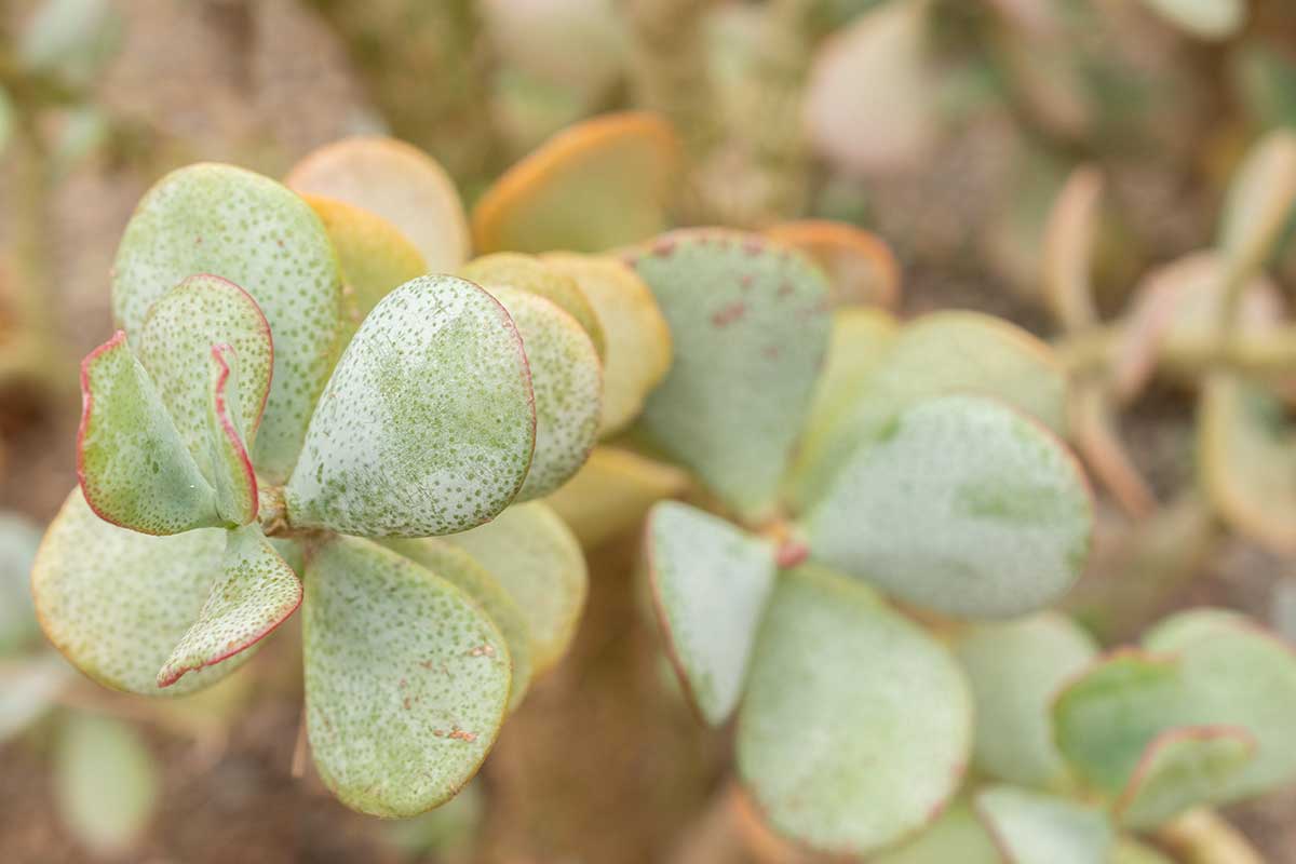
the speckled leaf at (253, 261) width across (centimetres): 3.2
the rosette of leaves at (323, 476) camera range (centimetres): 25.8
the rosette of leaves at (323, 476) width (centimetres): 8.7
